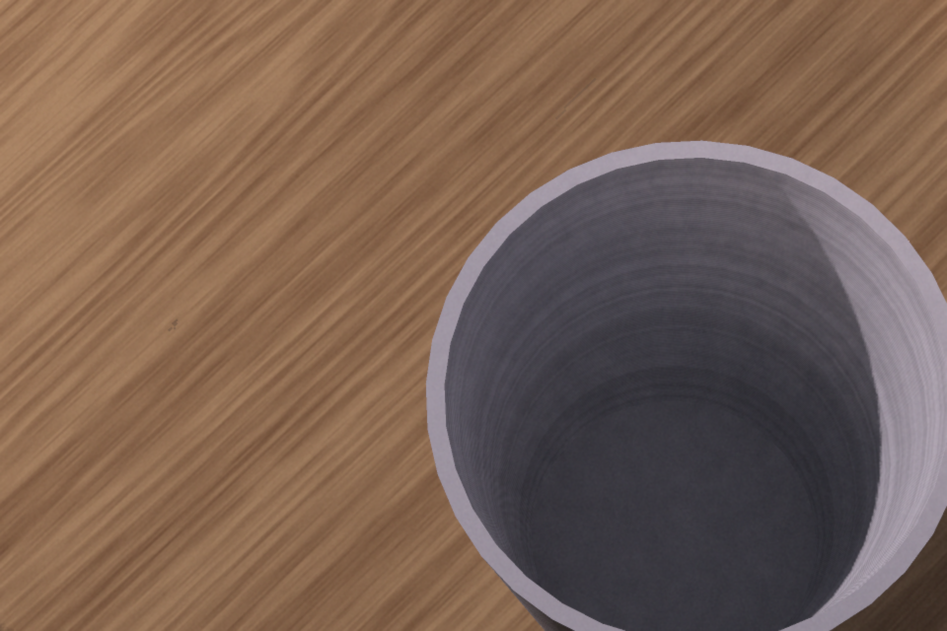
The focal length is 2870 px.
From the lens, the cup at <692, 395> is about 0.56 meters away.
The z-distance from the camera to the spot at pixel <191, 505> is 0.57 meters.
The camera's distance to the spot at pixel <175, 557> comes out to 0.56 meters.
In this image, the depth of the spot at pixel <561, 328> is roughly 0.52 meters.
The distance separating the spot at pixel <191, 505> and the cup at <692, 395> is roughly 0.10 meters.
